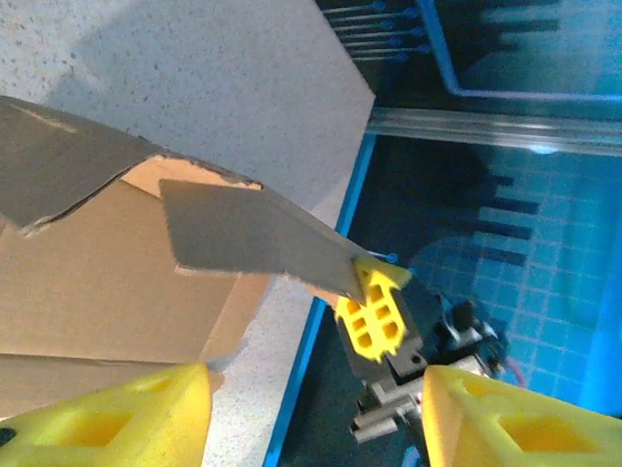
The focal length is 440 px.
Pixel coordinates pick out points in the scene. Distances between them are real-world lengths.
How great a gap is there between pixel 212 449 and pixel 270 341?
16.3 cm

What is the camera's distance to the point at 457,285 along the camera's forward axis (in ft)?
2.324

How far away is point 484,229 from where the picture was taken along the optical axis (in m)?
0.711

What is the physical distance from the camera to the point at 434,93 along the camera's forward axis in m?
0.713

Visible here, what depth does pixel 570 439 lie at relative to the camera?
6.5 cm

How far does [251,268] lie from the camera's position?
0.172m

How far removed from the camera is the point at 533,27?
1.671 ft

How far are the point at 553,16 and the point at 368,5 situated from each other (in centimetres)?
21.9

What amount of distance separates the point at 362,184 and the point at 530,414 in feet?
2.546

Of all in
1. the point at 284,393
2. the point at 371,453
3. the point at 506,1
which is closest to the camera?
the point at 506,1

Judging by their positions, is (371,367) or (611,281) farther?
(611,281)

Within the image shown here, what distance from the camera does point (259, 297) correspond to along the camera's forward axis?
1.948 ft

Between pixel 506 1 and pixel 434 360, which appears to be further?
pixel 506 1

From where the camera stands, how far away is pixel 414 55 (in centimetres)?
63.4

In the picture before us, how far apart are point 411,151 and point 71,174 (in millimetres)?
711

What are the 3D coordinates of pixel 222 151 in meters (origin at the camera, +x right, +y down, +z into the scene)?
(-0.100, -0.093, 0.490)

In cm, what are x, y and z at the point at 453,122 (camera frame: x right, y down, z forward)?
(24.9, -19.5, 75.7)

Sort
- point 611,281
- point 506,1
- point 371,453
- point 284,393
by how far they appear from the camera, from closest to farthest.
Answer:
point 506,1 → point 611,281 → point 371,453 → point 284,393

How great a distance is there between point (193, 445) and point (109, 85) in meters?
0.356

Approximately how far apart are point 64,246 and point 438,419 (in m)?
0.357

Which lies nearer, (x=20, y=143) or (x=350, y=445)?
(x=20, y=143)

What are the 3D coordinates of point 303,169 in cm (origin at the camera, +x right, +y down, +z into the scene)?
(-1.1, -9.4, 63.9)

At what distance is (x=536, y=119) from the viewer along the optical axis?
68.4cm
